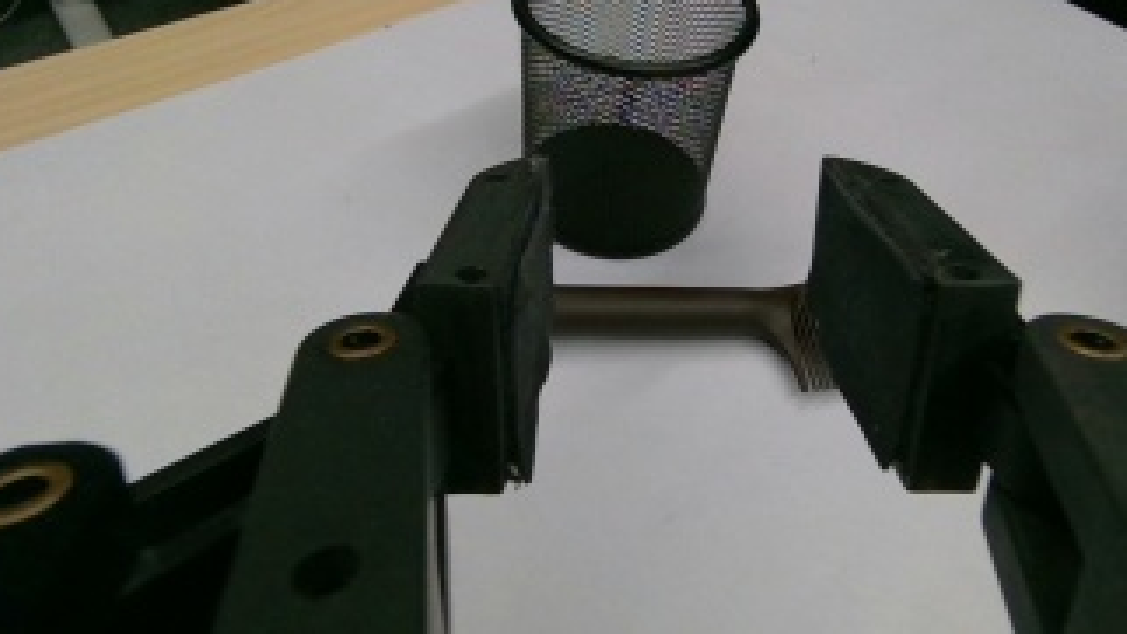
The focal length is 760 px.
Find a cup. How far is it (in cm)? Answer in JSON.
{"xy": [638, 19], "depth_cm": 32.6}
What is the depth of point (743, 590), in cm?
23.2
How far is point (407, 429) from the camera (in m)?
0.061
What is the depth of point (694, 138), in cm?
28.6
